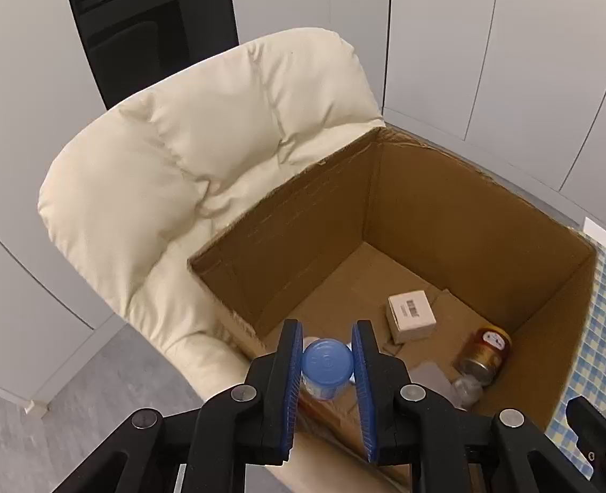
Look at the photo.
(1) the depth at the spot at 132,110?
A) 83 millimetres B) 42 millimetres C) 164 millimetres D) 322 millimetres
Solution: D
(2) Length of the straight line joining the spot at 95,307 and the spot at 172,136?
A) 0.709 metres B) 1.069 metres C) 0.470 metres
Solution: A
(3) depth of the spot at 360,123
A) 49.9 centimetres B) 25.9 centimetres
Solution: A
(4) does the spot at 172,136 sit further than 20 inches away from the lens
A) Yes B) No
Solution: B
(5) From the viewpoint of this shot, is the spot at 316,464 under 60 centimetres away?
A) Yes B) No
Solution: A
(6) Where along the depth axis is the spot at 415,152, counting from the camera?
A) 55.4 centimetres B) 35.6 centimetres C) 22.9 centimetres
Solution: B
